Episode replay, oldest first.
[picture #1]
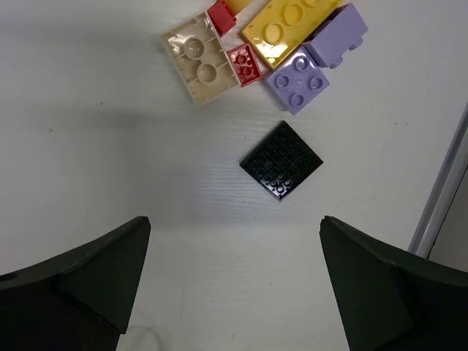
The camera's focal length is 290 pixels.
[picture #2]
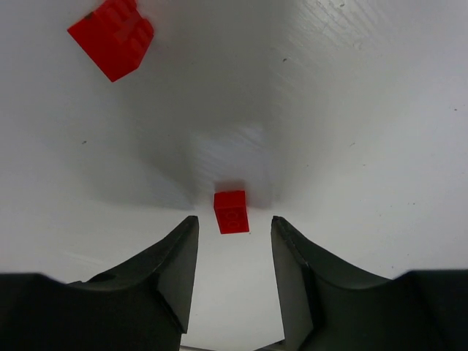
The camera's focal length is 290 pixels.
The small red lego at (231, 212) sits 0.139 meters from the camera.
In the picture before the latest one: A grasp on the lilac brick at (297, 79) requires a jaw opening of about 0.032 meters.
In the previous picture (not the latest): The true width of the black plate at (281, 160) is 0.047 meters.
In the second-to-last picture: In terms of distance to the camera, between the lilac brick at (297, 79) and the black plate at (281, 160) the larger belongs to the black plate.
